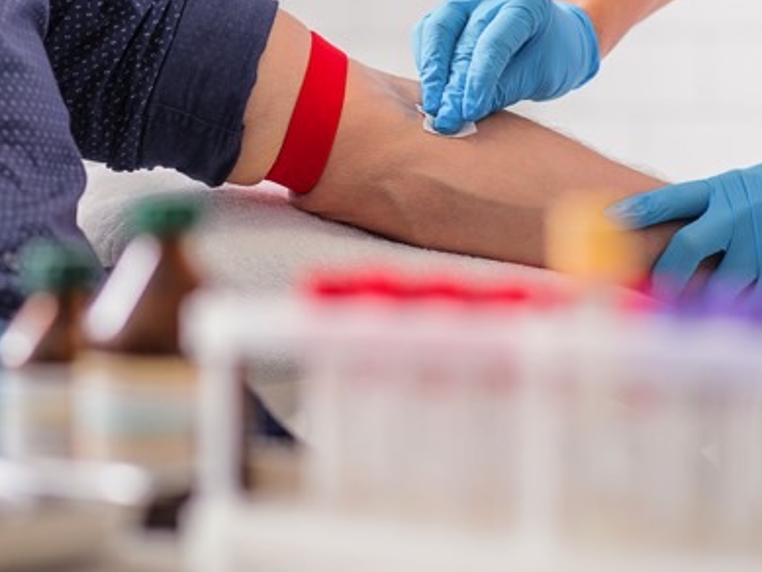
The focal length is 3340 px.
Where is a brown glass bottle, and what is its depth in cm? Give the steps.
Location: (140, 353)
Opposite edges: (132, 463), (159, 200)
Size in the image = √((159 − 132)² + (463 − 200)²) = 264 px
Real size ≈ 10.3 cm
Distance = focal length × real size ÷ size in the image = 3340 × 10.3 ÷ 264 = 130.3 cm
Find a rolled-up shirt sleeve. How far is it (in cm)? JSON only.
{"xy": [143, 36], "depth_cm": 189.8}
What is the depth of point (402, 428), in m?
1.22
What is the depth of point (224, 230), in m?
1.84
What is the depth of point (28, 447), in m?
1.31
